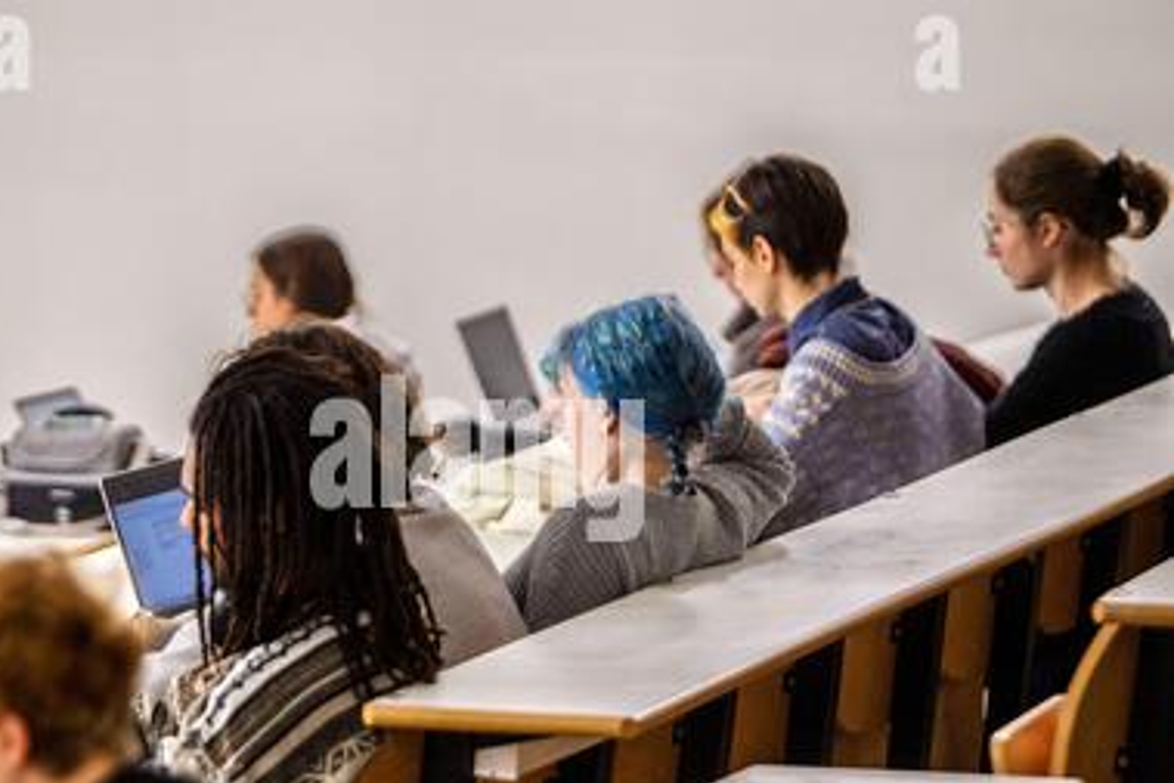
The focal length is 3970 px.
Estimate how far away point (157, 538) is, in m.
6.51
